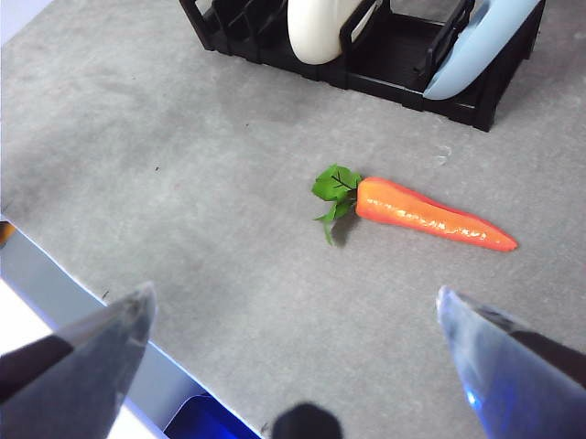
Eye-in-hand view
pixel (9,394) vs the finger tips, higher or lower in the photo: lower
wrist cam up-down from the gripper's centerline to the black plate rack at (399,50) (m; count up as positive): 0.08
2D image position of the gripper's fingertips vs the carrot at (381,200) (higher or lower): lower
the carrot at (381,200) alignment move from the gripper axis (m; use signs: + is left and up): (-0.07, -0.05)
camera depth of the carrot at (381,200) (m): 0.37
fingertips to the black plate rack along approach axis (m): 0.41
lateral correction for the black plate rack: right
